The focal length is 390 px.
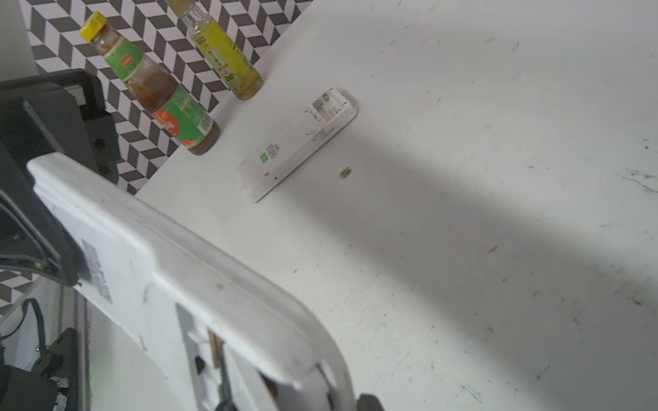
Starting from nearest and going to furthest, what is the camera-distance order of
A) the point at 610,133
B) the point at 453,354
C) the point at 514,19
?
the point at 453,354 → the point at 610,133 → the point at 514,19

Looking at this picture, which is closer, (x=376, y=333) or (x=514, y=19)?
(x=376, y=333)

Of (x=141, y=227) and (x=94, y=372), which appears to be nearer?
(x=141, y=227)

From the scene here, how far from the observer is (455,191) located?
0.325m

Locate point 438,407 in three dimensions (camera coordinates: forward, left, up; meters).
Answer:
(0.241, -0.064, -0.114)

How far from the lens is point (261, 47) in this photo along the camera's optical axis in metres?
0.751

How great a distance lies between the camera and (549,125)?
1.044ft

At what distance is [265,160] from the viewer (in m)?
0.487

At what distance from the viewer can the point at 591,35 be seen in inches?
14.01

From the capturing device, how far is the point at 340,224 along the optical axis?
366 millimetres

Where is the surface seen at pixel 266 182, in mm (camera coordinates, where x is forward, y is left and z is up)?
(459, 76, 25)

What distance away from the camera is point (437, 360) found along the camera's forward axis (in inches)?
10.26

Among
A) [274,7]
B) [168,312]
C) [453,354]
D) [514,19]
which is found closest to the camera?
[168,312]

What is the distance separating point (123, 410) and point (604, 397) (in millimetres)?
394

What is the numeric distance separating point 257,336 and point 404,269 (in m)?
0.247

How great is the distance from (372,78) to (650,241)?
0.321 meters

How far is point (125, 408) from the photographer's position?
0.365 m

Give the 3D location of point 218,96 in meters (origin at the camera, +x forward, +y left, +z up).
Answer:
(0.745, 0.220, 0.205)

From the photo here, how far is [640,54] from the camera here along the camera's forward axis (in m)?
0.318

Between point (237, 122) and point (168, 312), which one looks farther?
point (237, 122)

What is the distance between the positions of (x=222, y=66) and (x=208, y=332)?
61.9cm

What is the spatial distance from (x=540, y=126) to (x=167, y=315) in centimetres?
31.4

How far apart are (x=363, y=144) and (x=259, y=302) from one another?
1.133ft
